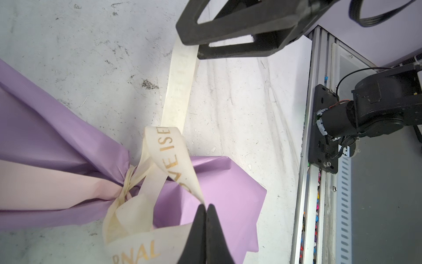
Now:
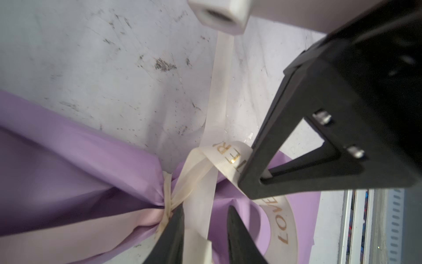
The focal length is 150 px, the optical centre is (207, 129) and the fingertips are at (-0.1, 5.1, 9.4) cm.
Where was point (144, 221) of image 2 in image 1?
[104, 193]
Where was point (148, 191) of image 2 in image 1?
[112, 168]
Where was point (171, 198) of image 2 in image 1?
[130, 179]
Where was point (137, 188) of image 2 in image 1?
[104, 164]
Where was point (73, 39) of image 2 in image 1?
[81, 57]
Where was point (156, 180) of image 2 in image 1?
[121, 163]
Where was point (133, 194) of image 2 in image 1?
[100, 168]
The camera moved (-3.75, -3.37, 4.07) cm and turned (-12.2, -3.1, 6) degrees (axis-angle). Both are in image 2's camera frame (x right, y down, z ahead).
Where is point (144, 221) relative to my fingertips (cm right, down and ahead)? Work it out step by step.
Match in image 1: (104, 193)
Lens distortion: small
With the camera's turn undone = (104, 193) rotated by (12.2, 3.1, -6) degrees = (127, 165)
Parallax in y = 165 - 221 = -56 px
Pixels from centre = 165 - 129 = 36 px
Depth = (focal length · move down - pixels from centre · move ahead) / parallax = (150 · (-3.37) - 36 · 4.07) / (-56) = (-505.5 - 146.52) / (-56) = -652.02 / (-56) = 11.6 cm
Right of the camera ≈ -4.9 cm
Down from the camera ≈ 6.6 cm
From the fingertips = (right, down, depth) - fingertips = (-4.9, 6.6, 11.6) - (-0.1, 5.1, 9.4) = (-4.8, 1.5, 2.2) cm
If I closed now, would that point be between the fingertips? no
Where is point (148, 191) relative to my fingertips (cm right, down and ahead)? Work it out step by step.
Match in image 1: (112, 168)
Lens distortion: small
With the camera's turn undone = (112, 168) rotated by (12.2, 3.1, -6) degrees = (129, 143)
Parallax in y = 143 - 191 = -48 px
Pixels from centre = 143 - 129 = 14 px
Depth = (focal length · move down - pixels from centre · move ahead) / parallax = (150 · (-3.37) - 14 · 4.07) / (-48) = (-505.5 - 56.98) / (-48) = -562.48 / (-48) = 11.7 cm
Right of the camera ≈ -4.6 cm
Down from the camera ≈ 4.5 cm
From the fingertips = (right, down, depth) - fingertips = (-4.6, 4.5, 11.7) - (-0.1, 5.1, 9.4) = (-4.5, -0.6, 2.3) cm
If I closed now, would that point be between the fingertips? no
